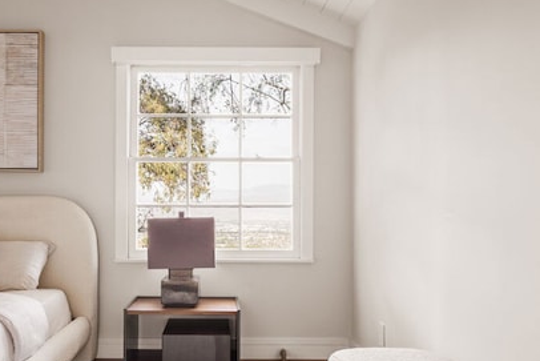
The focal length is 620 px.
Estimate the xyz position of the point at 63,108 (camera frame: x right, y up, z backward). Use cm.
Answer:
(-142, 49, -416)

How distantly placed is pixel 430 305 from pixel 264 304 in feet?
5.42

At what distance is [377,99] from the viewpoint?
3.74 meters

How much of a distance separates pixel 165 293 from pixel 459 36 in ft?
7.52

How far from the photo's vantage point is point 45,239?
4000 millimetres

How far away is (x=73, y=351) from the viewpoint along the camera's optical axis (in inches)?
141

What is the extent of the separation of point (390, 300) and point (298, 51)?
1798 millimetres

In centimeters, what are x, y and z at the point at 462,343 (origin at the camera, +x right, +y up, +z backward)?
(75, -64, -253)

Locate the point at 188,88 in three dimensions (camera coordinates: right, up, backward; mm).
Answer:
(-580, 649, -4360)

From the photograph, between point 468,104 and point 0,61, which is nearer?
point 468,104

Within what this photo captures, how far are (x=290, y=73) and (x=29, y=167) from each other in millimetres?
1911

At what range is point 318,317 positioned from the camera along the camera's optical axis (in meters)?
4.35

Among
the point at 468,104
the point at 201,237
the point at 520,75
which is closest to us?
the point at 520,75

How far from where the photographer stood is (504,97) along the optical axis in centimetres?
219

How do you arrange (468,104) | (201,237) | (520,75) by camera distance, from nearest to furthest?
1. (520,75)
2. (468,104)
3. (201,237)

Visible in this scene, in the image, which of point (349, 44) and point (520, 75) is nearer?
point (520, 75)

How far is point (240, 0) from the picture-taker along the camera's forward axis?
420 cm

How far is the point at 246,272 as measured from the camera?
4296 millimetres

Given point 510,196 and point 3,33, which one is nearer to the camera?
point 510,196

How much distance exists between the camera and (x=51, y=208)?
4.03m

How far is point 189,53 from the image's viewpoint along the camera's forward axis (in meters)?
4.21

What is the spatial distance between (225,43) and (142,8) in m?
0.62

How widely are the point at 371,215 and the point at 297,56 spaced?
1216 millimetres
